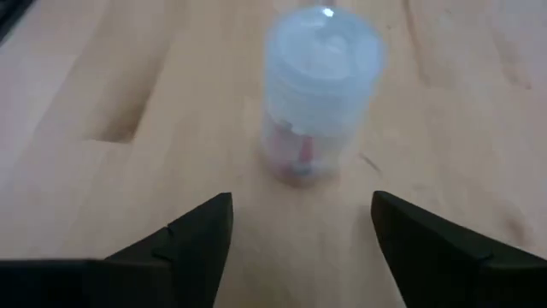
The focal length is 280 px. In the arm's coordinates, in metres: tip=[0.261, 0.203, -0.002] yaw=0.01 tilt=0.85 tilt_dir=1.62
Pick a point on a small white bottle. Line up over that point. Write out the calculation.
Small white bottle: pixel (304, 56)
Spot straight below the gripper: (301, 206)
Offset right in the picture ≈ -0.001 m
Offset up in the picture ≈ 0.014 m
Picture right, in the arm's axes = (cos(yaw), sin(yaw)) = (cos(0.01), sin(0.01)) = (1.000, 0.010)
Picture up, in the arm's axes = (-sin(yaw), cos(yaw)) = (-0.010, 1.000)
Move = offset right × picture right + offset up × picture up = -0.001 × (1.000, 0.010) + 0.014 × (-0.010, 1.000) = (-0.001, 0.014) m
Goal = tip + move = (0.261, 0.203) + (-0.001, 0.014) = (0.260, 0.217) m
Distance to move = √((-0.001)² + 0.014²) = 0.014 m
Lined up before moving (within 0.02 m)? 0.014 < 0.02, so yes
